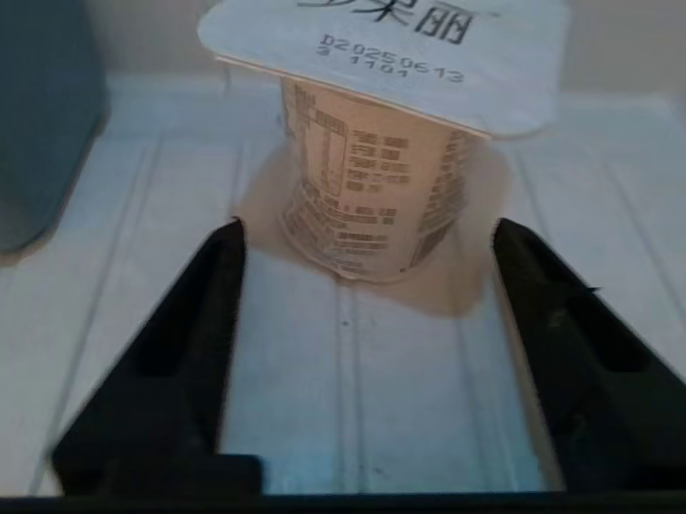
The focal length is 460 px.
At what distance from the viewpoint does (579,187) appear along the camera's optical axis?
16.1 centimetres

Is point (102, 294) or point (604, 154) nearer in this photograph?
point (102, 294)

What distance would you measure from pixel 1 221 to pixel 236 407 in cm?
8.5

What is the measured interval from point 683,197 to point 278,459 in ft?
0.514

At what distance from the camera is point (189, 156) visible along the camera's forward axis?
0.162 m

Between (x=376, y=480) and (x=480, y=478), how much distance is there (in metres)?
0.024

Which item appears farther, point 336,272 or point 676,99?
point 676,99

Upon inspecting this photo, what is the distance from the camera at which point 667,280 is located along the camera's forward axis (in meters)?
0.142

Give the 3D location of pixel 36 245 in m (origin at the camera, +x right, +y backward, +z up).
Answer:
(-0.093, -0.139, 0.004)

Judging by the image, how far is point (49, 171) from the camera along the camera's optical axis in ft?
0.454

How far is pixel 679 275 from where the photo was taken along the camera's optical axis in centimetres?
14.3

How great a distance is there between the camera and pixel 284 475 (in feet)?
0.351

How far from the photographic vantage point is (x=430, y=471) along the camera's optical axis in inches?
4.26

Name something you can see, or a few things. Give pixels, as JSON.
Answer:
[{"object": "foil-lidded cup", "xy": [374, 185]}]

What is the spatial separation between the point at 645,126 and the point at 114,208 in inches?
7.67

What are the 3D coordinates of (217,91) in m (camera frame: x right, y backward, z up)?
(-0.049, -0.181, 0.065)

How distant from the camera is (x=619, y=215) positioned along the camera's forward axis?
15.5 centimetres
